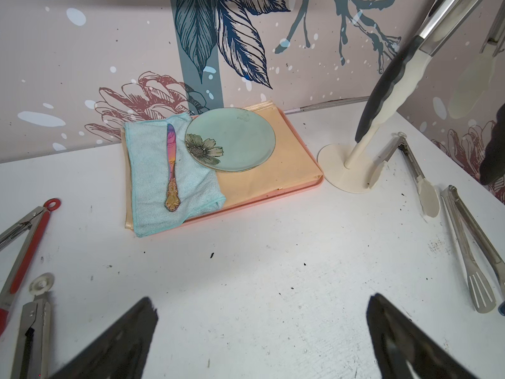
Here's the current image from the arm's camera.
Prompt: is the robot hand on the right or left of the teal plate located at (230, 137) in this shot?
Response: Right

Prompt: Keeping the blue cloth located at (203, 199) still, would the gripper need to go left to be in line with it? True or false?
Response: True

